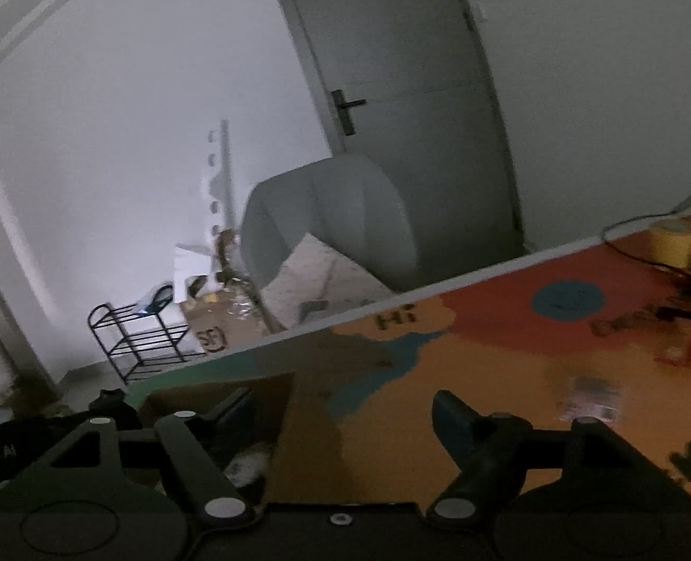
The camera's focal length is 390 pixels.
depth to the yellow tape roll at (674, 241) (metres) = 0.359
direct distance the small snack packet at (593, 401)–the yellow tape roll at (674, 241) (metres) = 0.287
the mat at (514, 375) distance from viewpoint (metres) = 0.339
